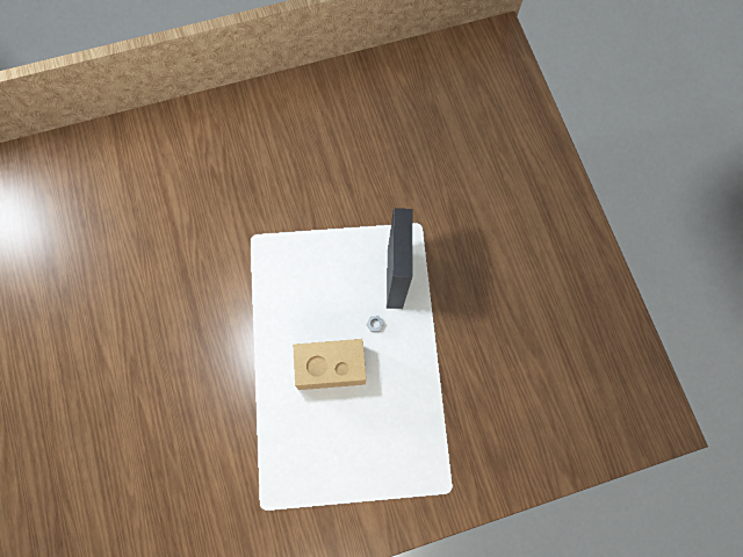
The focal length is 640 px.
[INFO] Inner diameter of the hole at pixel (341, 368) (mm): 22
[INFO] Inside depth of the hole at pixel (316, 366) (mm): 8
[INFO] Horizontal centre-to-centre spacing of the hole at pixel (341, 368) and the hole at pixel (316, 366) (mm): 40
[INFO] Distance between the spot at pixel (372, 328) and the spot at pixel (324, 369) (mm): 115
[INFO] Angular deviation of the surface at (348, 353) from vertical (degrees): 90
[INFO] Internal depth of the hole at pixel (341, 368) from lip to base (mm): 7
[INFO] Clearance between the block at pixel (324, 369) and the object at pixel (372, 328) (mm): 27
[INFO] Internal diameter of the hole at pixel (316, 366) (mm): 33
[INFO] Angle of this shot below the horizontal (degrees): 74
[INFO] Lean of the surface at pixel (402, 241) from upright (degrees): 90
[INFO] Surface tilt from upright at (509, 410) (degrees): 90
